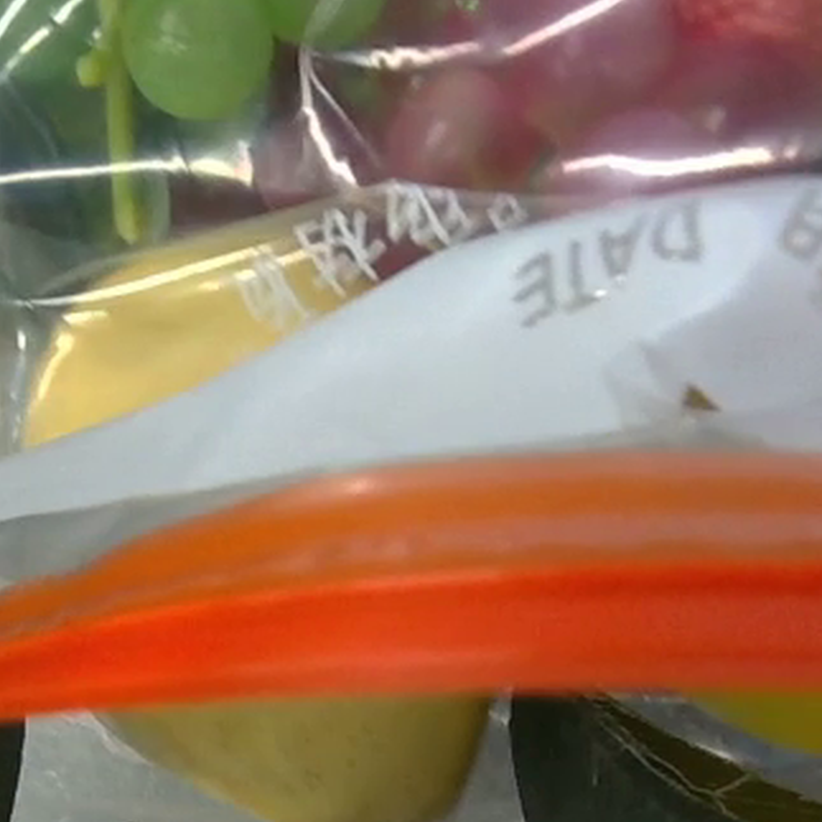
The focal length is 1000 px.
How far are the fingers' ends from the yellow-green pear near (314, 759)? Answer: 0.025 metres
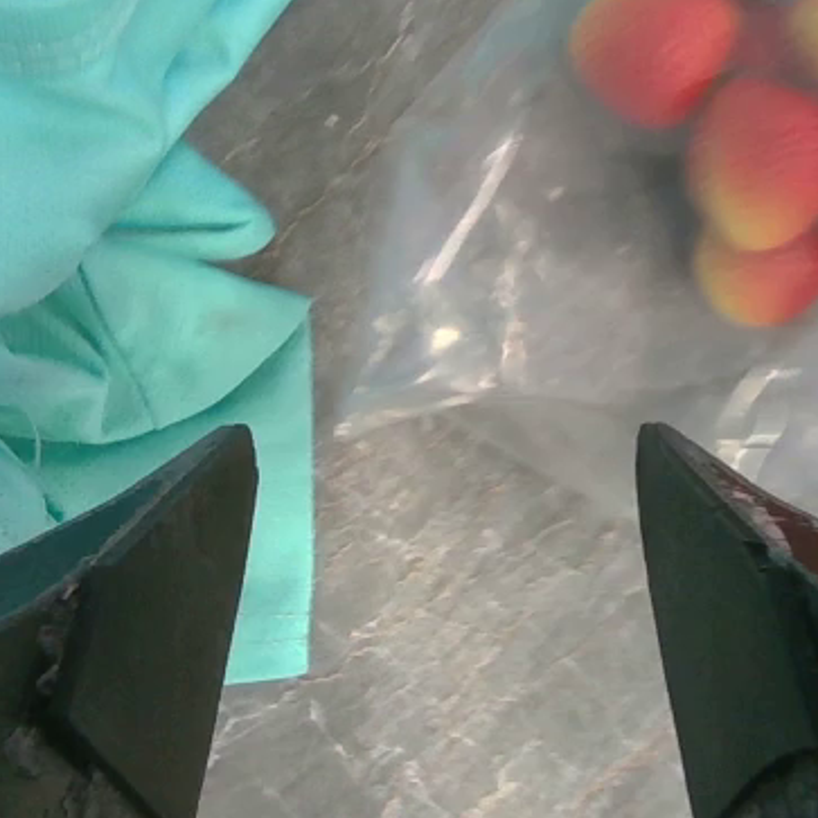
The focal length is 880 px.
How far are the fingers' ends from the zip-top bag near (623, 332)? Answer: 0.106 metres
